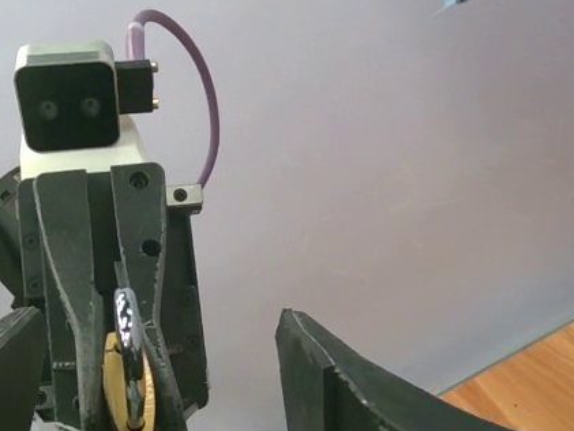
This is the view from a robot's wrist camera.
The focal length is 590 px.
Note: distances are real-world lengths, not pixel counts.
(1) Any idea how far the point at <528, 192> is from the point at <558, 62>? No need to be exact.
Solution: Approximately 158 millimeters.
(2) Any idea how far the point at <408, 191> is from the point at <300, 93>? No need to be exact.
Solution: Approximately 184 millimeters.
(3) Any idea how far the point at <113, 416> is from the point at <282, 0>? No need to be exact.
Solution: Approximately 629 millimeters.
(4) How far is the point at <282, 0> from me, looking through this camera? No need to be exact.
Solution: Approximately 700 millimeters.
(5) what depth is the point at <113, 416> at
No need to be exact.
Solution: Approximately 148 millimeters.
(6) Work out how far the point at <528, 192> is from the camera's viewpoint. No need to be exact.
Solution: Approximately 800 millimeters.
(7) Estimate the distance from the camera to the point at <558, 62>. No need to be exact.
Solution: Approximately 774 millimeters.
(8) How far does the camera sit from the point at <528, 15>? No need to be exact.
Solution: Approximately 756 millimeters.
